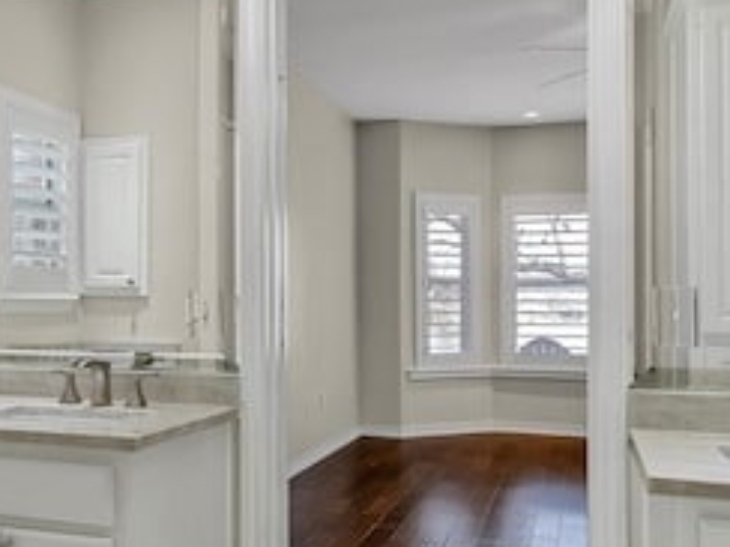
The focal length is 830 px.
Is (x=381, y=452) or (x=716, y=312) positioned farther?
(x=381, y=452)

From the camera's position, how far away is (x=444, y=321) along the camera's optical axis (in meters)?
7.39

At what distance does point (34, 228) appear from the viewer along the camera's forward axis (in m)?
2.48

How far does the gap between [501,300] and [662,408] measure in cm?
559

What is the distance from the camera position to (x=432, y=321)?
7.32 metres

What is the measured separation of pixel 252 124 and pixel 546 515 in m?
3.20

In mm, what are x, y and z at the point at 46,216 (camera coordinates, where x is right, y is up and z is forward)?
(-995, 175, 2466)

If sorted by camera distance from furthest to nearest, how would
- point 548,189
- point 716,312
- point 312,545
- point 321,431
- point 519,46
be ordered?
point 548,189 → point 321,431 → point 519,46 → point 312,545 → point 716,312

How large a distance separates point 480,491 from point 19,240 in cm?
352

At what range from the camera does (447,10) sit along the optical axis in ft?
14.7

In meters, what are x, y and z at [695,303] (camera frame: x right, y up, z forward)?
(0.74, -0.08, 2.03)

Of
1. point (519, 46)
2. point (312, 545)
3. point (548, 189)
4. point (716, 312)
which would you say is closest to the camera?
point (716, 312)

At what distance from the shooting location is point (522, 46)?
5.19 metres

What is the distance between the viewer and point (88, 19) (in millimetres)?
2425

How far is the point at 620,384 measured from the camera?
6.65ft

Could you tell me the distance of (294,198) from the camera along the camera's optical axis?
5.74 m

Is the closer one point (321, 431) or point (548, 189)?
point (321, 431)

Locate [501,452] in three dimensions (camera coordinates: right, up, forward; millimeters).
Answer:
(1011, -1403, 6543)

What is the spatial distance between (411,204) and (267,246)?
5.04 meters

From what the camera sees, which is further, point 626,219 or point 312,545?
point 312,545

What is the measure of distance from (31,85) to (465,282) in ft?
17.7

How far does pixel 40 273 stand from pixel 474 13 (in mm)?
2921

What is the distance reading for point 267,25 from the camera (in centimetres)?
228
